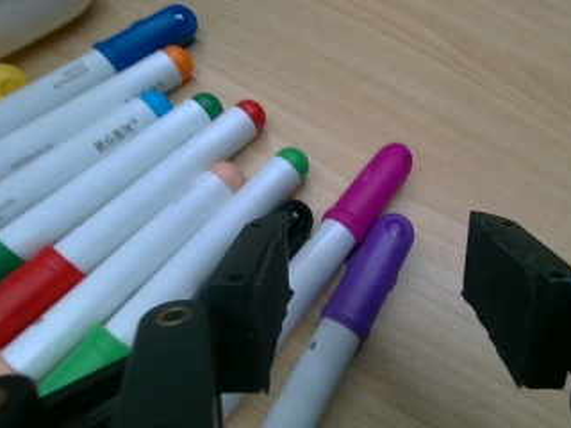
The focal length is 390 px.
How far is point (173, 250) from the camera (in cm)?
13.0
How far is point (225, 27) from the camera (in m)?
0.198
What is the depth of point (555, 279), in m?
0.068
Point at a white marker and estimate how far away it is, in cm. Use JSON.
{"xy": [2, 200], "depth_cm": 12.9}
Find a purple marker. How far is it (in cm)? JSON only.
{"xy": [352, 307], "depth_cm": 12.5}
